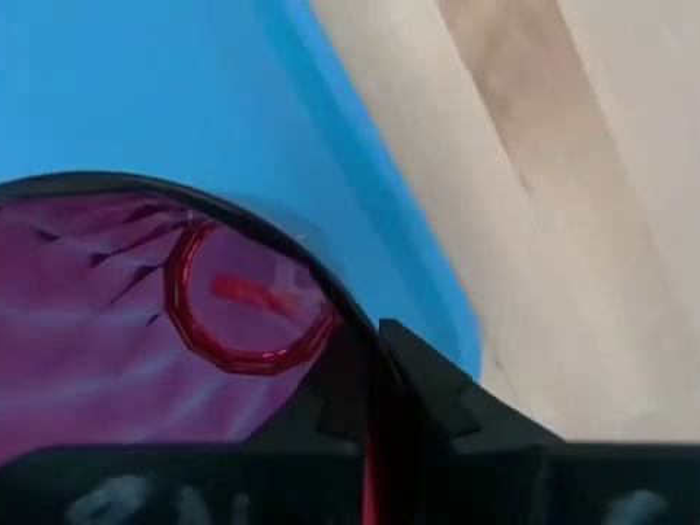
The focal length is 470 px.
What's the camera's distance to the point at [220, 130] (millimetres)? 202 millimetres
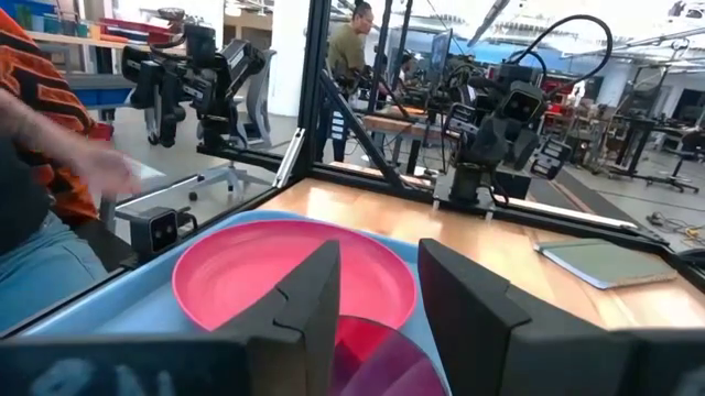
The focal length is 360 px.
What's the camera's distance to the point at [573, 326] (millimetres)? 60 millimetres
